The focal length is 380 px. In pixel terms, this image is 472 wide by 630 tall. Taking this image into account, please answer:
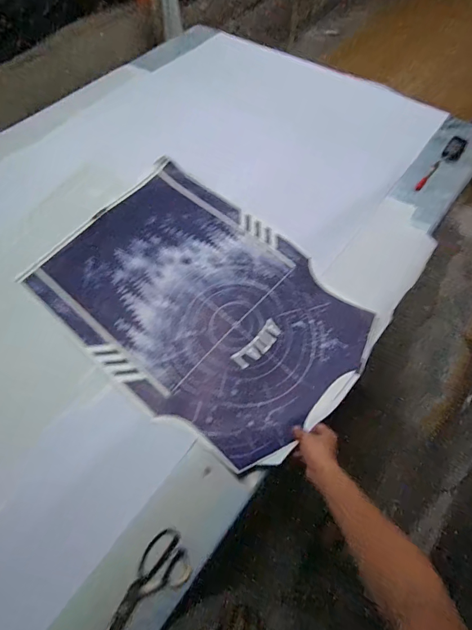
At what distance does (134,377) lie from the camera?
0.773 meters

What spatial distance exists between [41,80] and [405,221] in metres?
1.662

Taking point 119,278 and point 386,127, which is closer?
point 119,278

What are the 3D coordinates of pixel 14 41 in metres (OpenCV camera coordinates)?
(-0.944, -1.165, 1.614)

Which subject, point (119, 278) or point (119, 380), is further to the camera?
point (119, 278)

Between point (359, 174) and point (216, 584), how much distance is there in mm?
1001

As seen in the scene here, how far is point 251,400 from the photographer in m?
0.746

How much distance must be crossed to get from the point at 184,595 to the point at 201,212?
796 mm

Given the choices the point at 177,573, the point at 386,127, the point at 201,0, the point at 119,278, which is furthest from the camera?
the point at 201,0

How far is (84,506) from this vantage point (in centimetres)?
66.4

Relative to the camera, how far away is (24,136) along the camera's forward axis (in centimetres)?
114.8

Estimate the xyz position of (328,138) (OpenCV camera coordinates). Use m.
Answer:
(0.277, -0.526, 1.132)

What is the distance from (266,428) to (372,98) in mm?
1044

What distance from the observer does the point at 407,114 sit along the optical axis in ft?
3.697

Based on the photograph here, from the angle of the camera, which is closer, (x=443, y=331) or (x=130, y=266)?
(x=130, y=266)

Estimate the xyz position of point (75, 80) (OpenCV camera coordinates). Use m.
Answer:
(-0.738, -1.074, 1.739)

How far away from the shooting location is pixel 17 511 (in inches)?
25.85

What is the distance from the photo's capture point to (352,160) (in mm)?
1074

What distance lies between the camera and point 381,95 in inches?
45.96

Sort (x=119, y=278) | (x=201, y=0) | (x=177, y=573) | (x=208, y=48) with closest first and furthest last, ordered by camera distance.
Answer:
(x=177, y=573) → (x=119, y=278) → (x=208, y=48) → (x=201, y=0)

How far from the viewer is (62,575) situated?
61.0cm

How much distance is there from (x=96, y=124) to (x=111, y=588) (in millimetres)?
1177

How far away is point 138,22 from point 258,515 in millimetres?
2045
